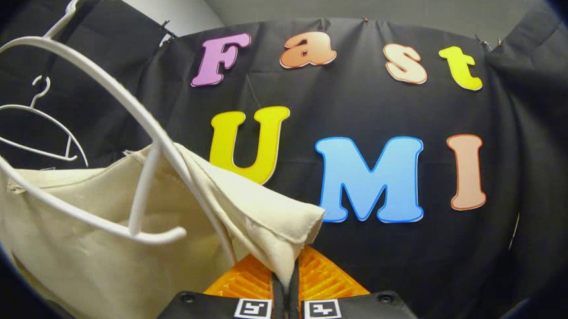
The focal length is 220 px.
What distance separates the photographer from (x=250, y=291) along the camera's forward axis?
7.9 centimetres

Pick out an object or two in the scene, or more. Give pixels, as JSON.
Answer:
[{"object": "white plastic hanger", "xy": [144, 120]}]

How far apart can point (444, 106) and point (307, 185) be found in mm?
571

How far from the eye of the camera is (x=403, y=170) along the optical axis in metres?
0.535

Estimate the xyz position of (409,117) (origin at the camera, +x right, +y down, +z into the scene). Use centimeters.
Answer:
(40.0, -14.6, 57.4)

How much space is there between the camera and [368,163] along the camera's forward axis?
56.6 cm

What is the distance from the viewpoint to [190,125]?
0.742 metres

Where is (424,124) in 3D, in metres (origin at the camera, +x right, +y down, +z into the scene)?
(0.450, -0.122, 0.558)

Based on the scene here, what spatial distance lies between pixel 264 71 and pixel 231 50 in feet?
0.812

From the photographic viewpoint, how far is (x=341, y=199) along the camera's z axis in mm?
552

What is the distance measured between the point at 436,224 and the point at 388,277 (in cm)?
22.2

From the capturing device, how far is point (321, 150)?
603 mm

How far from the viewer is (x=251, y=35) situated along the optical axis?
0.810 m

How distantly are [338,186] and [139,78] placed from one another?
1210 millimetres

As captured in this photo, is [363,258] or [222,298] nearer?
[222,298]

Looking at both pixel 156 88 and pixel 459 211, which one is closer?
pixel 459 211

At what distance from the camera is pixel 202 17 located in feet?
5.109

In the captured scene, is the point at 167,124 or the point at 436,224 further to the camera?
the point at 167,124
